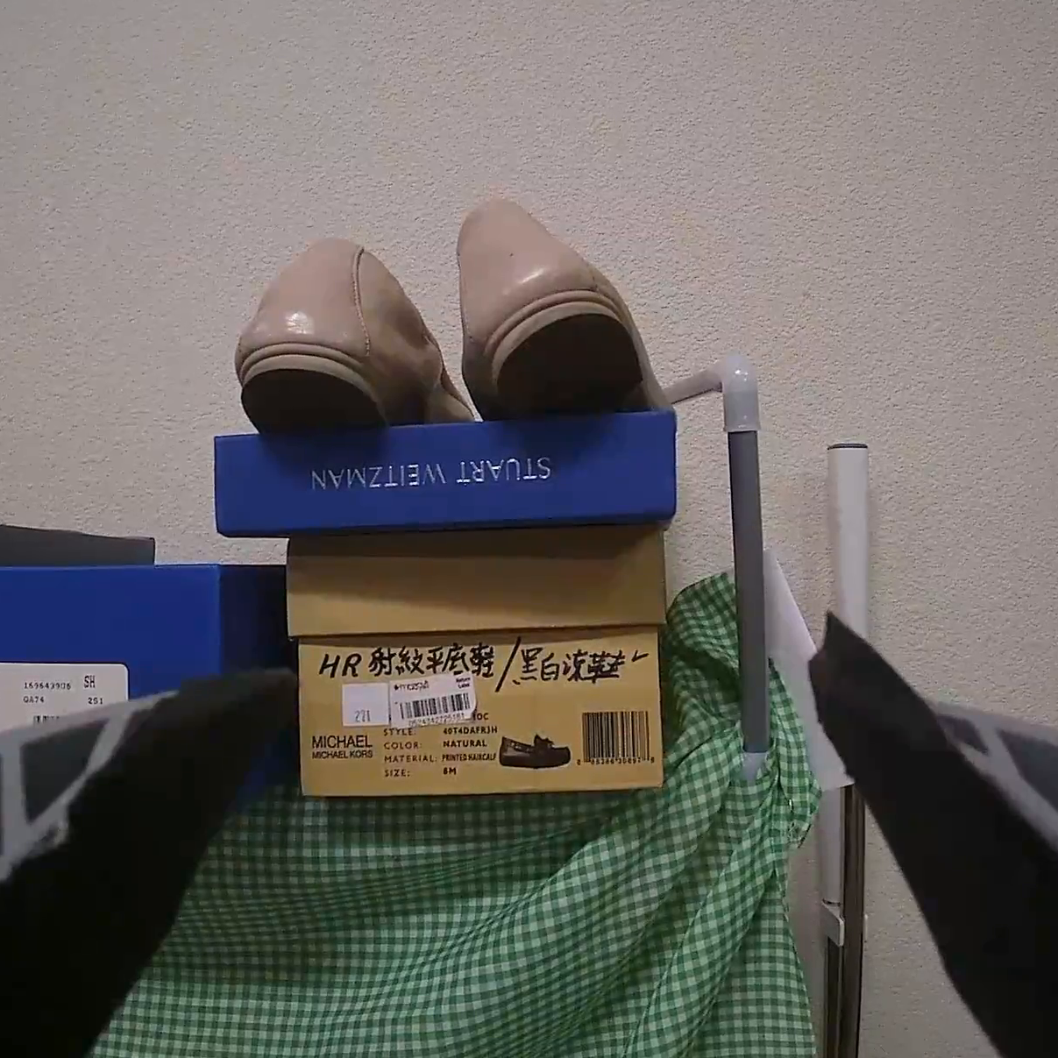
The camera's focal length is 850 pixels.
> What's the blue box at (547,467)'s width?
3.6 centimetres.
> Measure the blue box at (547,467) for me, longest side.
16.6 centimetres.
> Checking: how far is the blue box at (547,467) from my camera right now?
29.1 centimetres.
